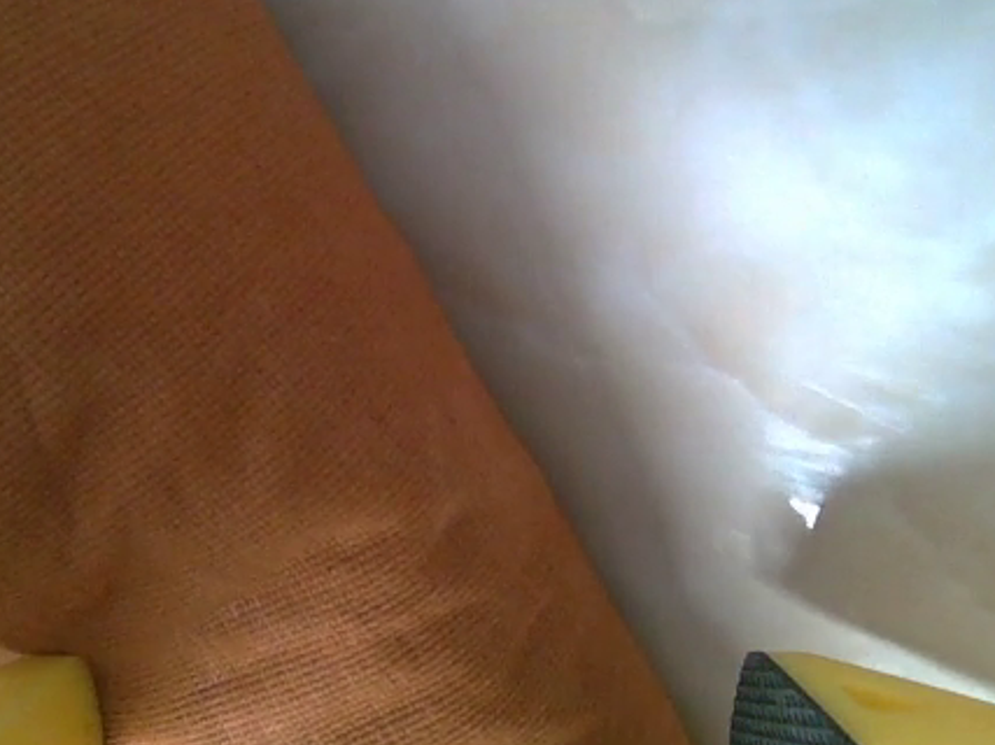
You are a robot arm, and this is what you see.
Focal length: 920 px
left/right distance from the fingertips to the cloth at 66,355 It's 3.1 cm left.
